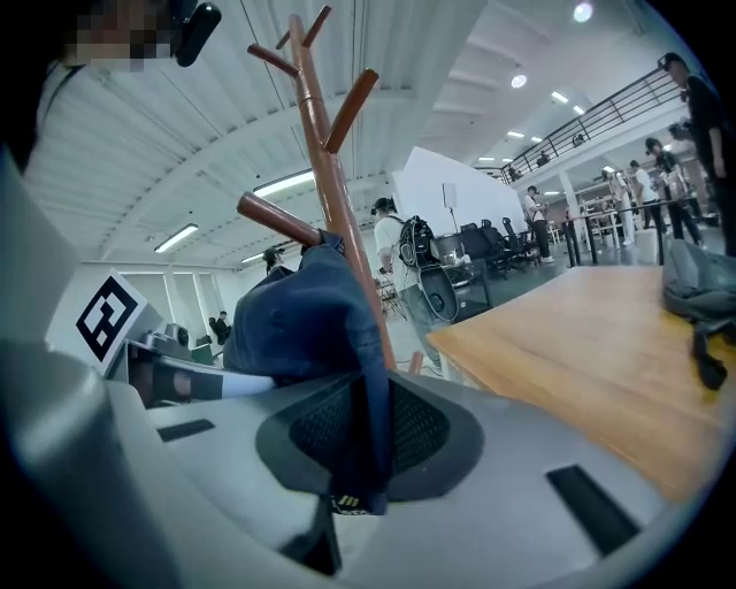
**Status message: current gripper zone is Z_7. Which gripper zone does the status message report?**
Zone Z_7

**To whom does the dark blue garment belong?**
The photo does not show who owns the dark blue garment, so I cannot tell.

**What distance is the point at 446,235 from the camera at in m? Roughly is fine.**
Approximately 3.2 m.

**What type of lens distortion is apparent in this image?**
Strong fisheye distortion

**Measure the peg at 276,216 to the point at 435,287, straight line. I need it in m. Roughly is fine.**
Around 1.4 m, point to point.

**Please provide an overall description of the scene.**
The photo shows a large indoor space with a white ceiling, bright lights and a railed upper level. A dark blue garment hangs from a brown wooden stand in the foreground, beside a wooden tabletop with a dark bag on it. Several people are standing in the background, and there are black office chairs behind the table.

